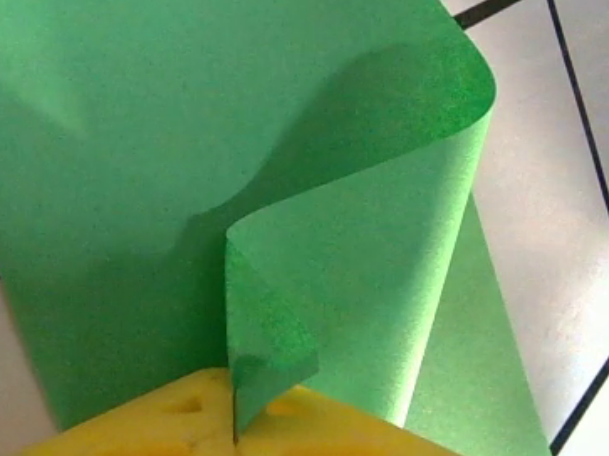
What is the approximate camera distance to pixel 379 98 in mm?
127

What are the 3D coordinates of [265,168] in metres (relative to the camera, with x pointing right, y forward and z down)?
(-0.006, 0.107, -0.010)

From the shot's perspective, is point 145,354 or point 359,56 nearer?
point 145,354

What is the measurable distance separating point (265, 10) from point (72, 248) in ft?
0.170

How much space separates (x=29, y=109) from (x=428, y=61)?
3.36 inches

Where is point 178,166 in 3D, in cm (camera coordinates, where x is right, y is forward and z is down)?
(-1.8, 9.5, -0.9)

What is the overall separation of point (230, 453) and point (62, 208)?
37mm

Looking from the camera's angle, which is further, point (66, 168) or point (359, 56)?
point (359, 56)

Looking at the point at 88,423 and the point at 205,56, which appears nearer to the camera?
the point at 88,423

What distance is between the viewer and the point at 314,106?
11.5cm

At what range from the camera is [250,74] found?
0.105 m

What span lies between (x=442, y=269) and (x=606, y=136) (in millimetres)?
104

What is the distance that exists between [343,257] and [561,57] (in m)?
0.110

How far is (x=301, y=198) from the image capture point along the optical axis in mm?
105

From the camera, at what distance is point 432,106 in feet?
0.447

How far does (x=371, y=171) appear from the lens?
0.113m

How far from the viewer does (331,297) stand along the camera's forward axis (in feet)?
0.336

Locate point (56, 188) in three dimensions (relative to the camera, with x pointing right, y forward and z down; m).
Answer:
(-0.032, 0.082, -0.005)

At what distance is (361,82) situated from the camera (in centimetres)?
12.4

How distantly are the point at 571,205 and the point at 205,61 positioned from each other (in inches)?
4.65

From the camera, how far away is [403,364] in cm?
11.1

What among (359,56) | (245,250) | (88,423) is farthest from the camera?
(359,56)

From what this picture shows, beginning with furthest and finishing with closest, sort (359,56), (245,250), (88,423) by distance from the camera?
(359,56) → (245,250) → (88,423)
